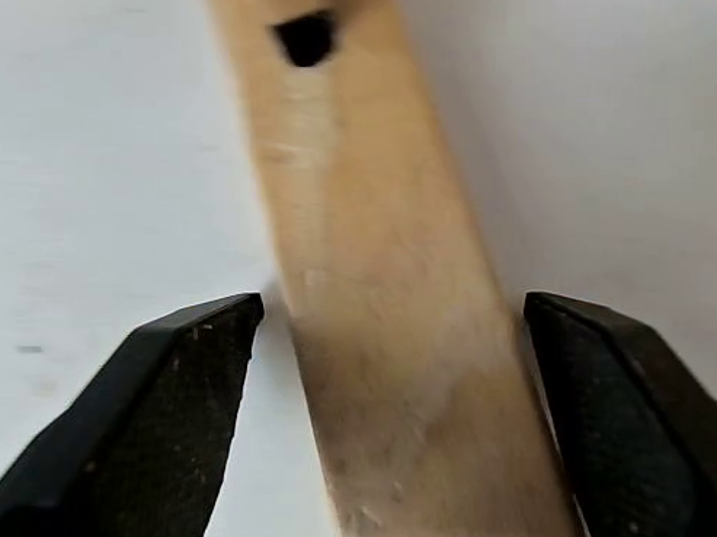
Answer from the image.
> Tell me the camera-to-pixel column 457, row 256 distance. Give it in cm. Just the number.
8.5
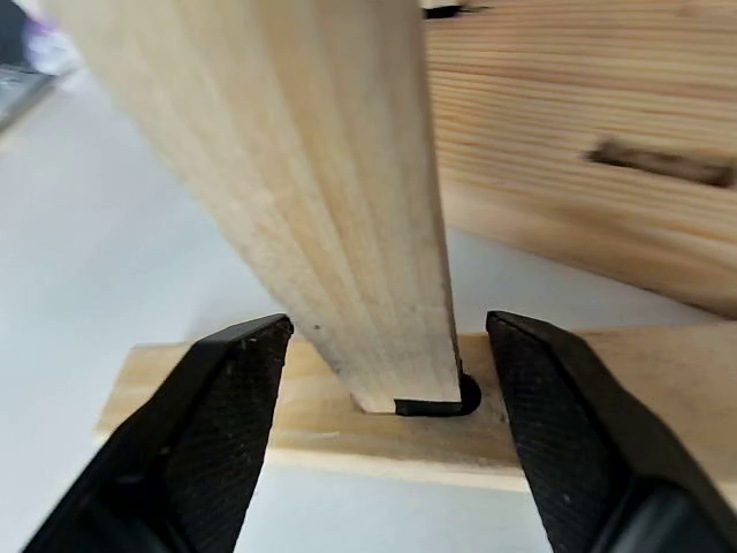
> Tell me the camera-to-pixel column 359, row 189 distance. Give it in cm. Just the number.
5.3
